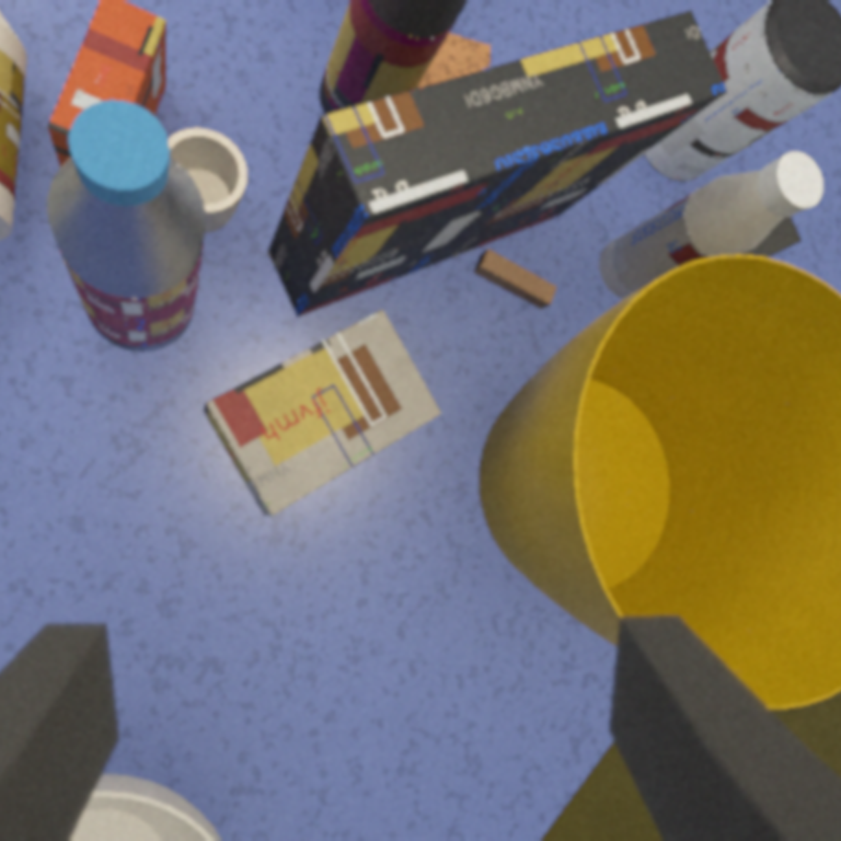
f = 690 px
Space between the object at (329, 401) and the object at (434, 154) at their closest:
1.9cm
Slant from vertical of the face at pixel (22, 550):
90 deg
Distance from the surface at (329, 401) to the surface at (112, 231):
15.9cm
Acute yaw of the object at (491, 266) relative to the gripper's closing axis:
23 deg
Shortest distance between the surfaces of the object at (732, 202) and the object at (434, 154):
4.0cm
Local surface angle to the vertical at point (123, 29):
90 deg
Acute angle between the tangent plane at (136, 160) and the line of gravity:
90 deg
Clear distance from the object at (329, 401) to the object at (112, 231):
4.1cm
